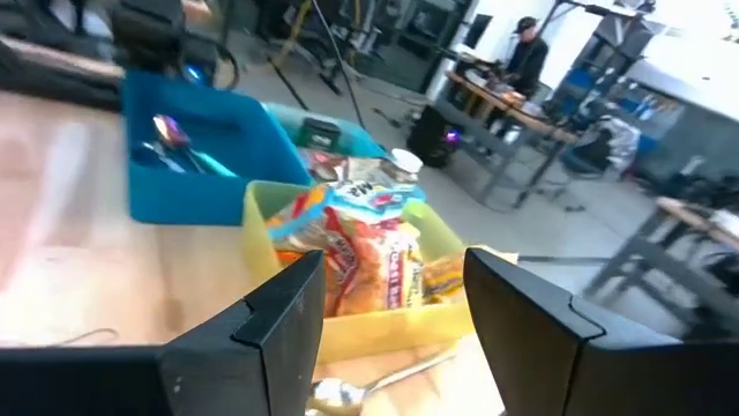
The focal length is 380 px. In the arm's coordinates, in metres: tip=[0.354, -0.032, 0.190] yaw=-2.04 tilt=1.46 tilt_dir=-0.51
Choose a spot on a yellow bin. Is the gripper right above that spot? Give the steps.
Yellow bin: pixel (345, 322)
Spot straight below the gripper: below the image
Gap right in the image ≈ 0.025 m
Gap up in the image ≈ 0.126 m
Image right, in the arm's axes = (cos(yaw), sin(yaw)) = (cos(-2.04), sin(-2.04)) = (-0.452, -0.892)
Image up, in the arm's axes = (-sin(yaw), cos(yaw)) = (0.892, -0.452)
Move = gap right × image right + gap up × image up = 0.025 × (-0.452, -0.892) + 0.126 × (0.892, -0.452) = (0.101, -0.079) m
Target = tip + move = (0.354, -0.032) + (0.101, -0.079) = (0.455, -0.111) m
Length of the move = √(0.101² + (-0.079)²) = 0.128 m
Lined up (within 0.02 m)? 0.128 ≥ 0.02, so no
